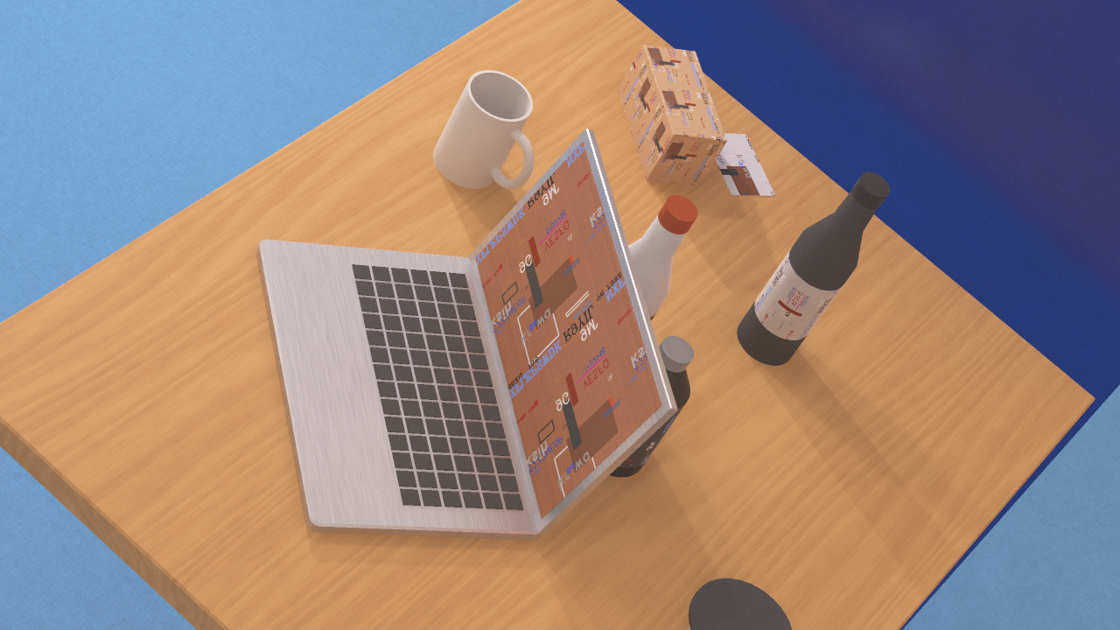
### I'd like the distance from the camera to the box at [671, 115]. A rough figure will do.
2.4 m

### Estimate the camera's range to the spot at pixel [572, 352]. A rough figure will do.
2.1 m

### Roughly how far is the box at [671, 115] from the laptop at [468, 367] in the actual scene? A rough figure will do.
0.4 m

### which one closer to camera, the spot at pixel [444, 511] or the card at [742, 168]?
The spot at pixel [444, 511]

